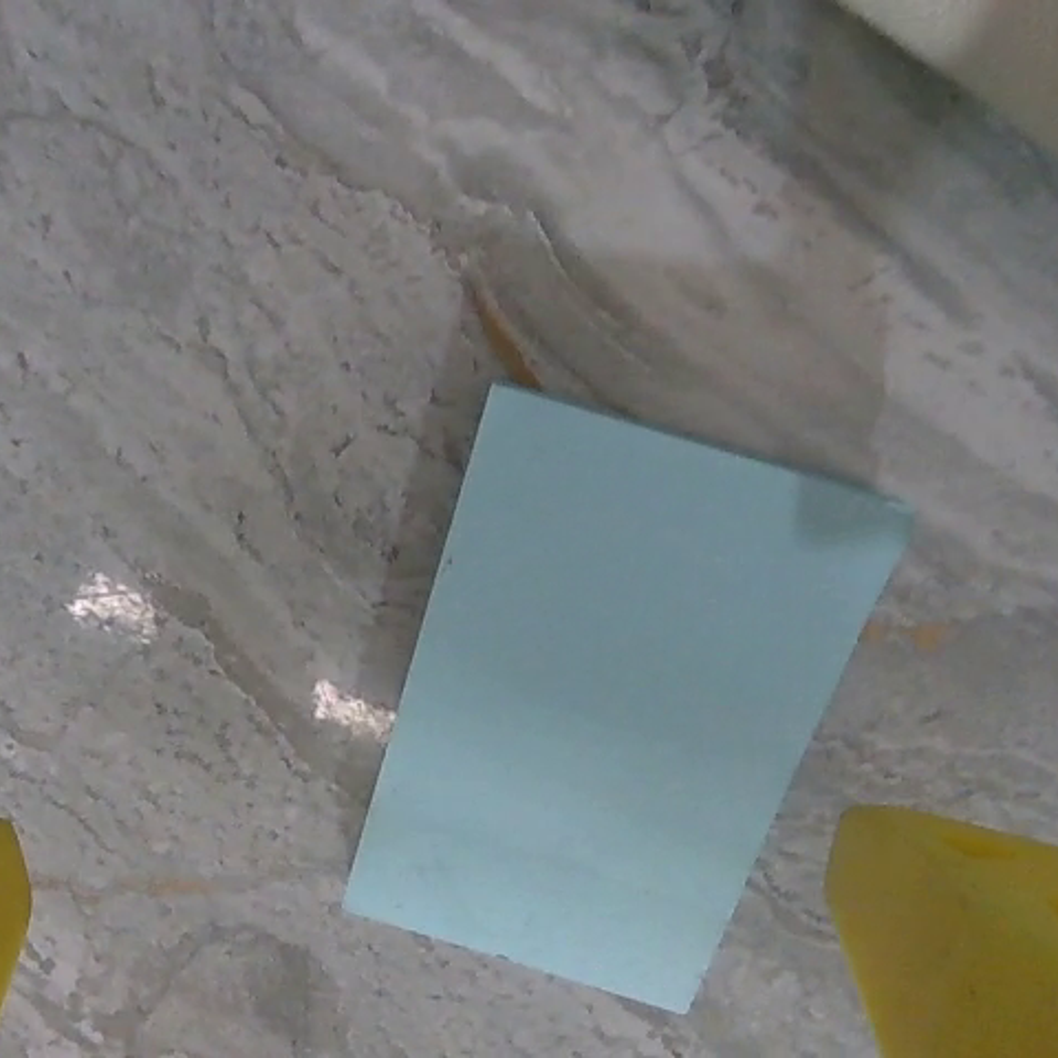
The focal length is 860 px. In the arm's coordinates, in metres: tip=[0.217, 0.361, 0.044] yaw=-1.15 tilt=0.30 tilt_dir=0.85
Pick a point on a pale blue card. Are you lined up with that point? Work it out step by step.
Pale blue card: at (627, 695)
Spot straight below the gripper: (449, 762)
Offset right in the image ≈ 0.023 m
Offset up in the image ≈ 0.010 m
Image right, in the arm's axes = (cos(yaw), sin(yaw)) = (cos(-1.15), sin(-1.15)) = (0.408, -0.913)
Image up, in the arm's axes = (-sin(yaw), cos(yaw)) = (0.913, 0.408)
Move = offset right * image right + offset up * image up = 0.023 * (0.408, -0.913) + 0.010 * (0.913, 0.408) = (0.019, -0.017) m
New position = tip + move = (0.217, 0.361) + (0.019, -0.017) = (0.236, 0.344) m
Length of the move = sqrt(0.019^2 + (-0.017)^2) = 0.025 m
Lined up (within 0.02 m)? 0.025 >= 0.02, so no
